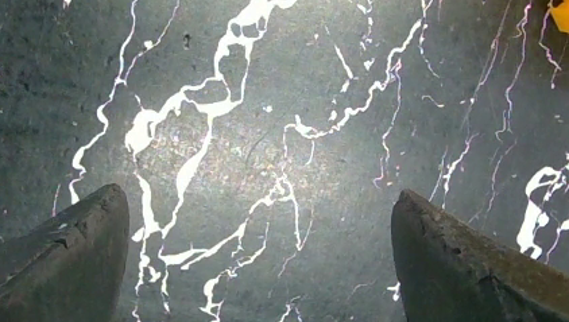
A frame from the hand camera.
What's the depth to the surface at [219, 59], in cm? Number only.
25.4
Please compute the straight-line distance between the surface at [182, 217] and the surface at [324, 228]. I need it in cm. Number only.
7.1
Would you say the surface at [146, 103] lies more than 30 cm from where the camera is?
no
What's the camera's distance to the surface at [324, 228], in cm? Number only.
29.5
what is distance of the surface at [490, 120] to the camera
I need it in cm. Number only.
30.3
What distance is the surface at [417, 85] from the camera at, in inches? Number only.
11.2
